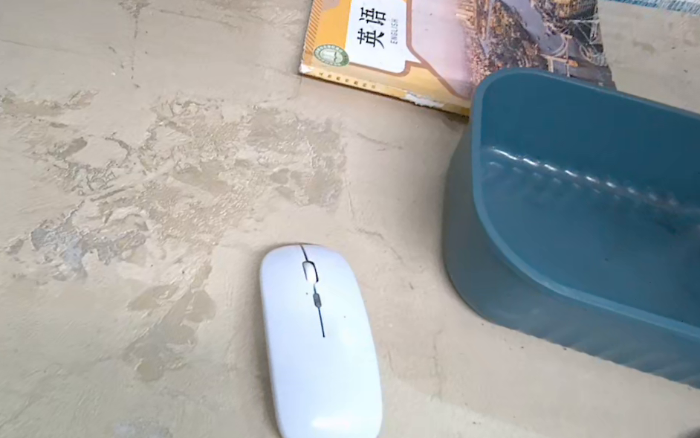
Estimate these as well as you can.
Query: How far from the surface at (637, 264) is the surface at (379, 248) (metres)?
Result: Around 0.176 m, point to point.
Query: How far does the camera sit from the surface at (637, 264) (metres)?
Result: 0.371 m or so.
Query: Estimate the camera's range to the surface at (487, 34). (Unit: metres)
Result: The depth is 0.462 m.
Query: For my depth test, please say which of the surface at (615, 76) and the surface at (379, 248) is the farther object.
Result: The surface at (615, 76) is further.
